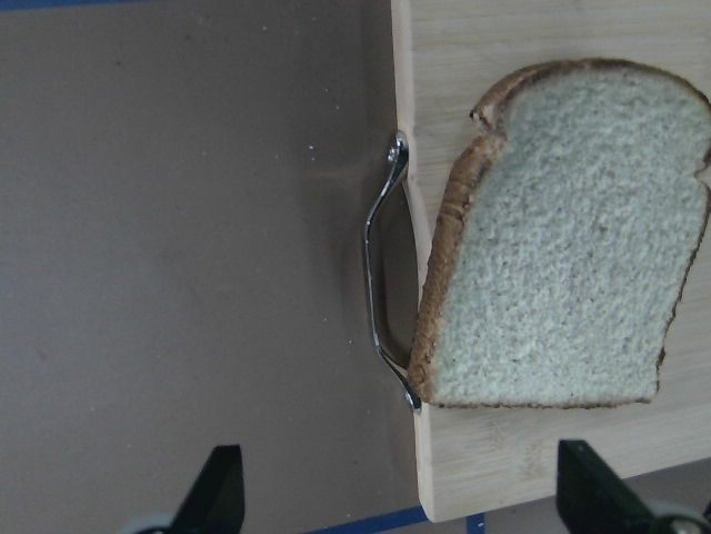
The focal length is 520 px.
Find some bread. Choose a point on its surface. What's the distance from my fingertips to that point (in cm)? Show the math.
Where the fingertips would meet: at (395, 453), depth ~ 16.0 cm
Bread: at (571, 221), depth ~ 19.0 cm
Forward = object depth - fingertip depth = 19.0 - 16.0 = 3.0 cm
Right of the fingertips ~ 6.7 cm
Down from the fingertips ~ -7.4 cm
Distance = sqrt(forward**2 + right**2 + down**2) = sqrt(3.0**2 + 6.7**2 + (-7.4)**2) = 10.4 cm
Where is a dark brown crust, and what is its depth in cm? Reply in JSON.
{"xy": [468, 172], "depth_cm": 17.9}
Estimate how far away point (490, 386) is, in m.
0.20
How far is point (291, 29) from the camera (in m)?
0.18
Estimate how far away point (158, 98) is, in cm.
17.6
